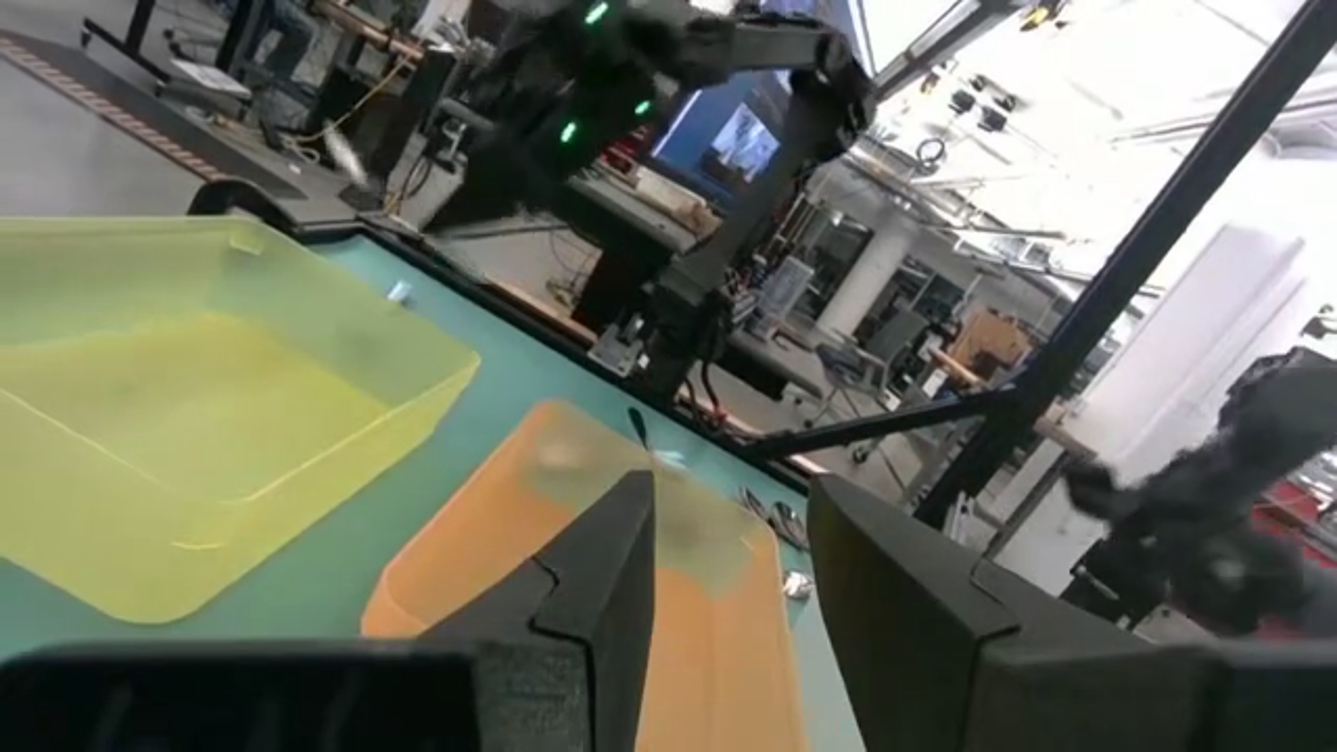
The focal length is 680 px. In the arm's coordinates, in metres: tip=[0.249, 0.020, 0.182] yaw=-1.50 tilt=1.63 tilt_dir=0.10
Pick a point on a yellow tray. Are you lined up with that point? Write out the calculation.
Yellow tray: pixel (209, 408)
Spot straight below the gripper: below the image
Gap right in the image ≈ -0.201 m
Gap up in the image ≈ 0.266 m
Image right, in the arm's axes = (cos(yaw), sin(yaw)) = (cos(-1.50), sin(-1.50)) = (0.071, -0.997)
Image up, in the arm's axes = (-sin(yaw), cos(yaw)) = (0.997, 0.071)
Move = gap right · image right + gap up · image up = -0.201 · (0.071, -0.997) + 0.266 · (0.997, 0.071) = (0.251, 0.219) m
Target = tip + move = (0.249, 0.020) + (0.251, 0.219) = (0.500, 0.239) m
Length of the move = √(0.251² + 0.219²) = 0.333 m
Lined up (within 0.02 m)? 0.333 ≥ 0.02, so no
